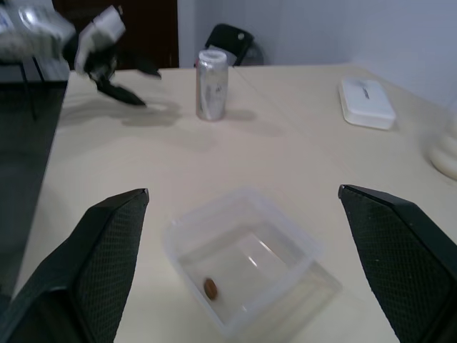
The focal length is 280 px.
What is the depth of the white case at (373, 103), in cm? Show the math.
Actual size ≈ 9.2 cm
Edge pixels: (341, 100), (391, 106)
Apparent size = sqrt((391 - 341)^2 + (106 - 100)^2) = 50 px
Depth = focal length * actual size / apparent size = 280 * 9.2 / 50 = 51.5 cm
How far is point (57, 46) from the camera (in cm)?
38.4
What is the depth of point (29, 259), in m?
0.266
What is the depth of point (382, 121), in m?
0.507
